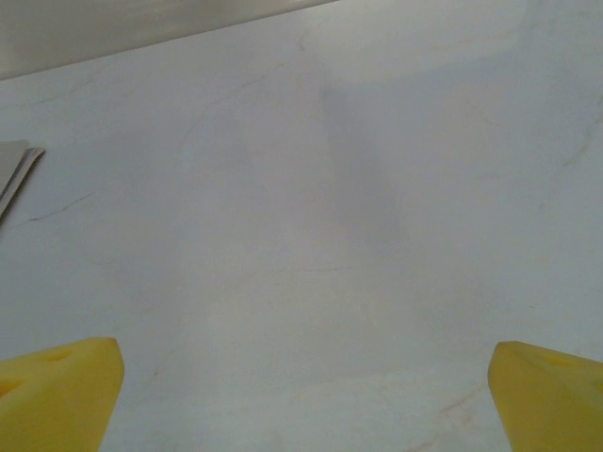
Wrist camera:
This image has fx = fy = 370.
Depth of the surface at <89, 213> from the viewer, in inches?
9.9 in
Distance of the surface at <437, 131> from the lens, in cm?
23.8 cm
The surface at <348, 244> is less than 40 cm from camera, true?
yes
